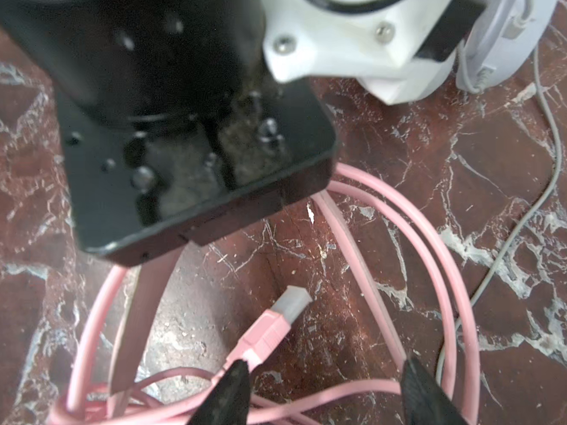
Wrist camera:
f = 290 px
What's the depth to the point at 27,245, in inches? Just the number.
10.1
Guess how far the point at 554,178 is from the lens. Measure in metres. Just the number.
0.237
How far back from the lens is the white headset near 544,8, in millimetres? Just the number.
168
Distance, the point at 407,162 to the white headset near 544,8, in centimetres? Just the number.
13.3
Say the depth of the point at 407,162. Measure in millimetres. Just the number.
250
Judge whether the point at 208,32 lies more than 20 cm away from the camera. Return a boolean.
False
